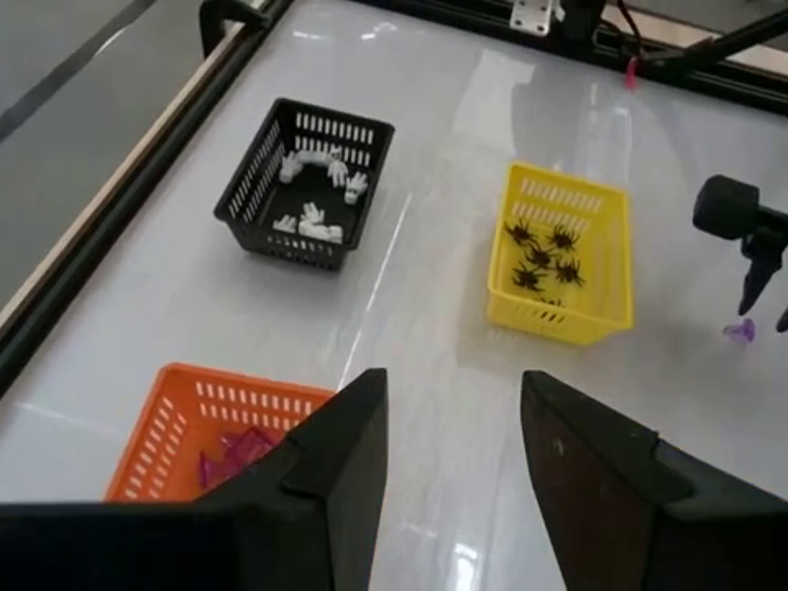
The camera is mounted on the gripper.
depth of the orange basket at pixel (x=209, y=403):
351 mm
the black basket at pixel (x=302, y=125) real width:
119 mm
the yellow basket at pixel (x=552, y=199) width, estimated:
121 mm
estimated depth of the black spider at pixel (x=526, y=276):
475 mm
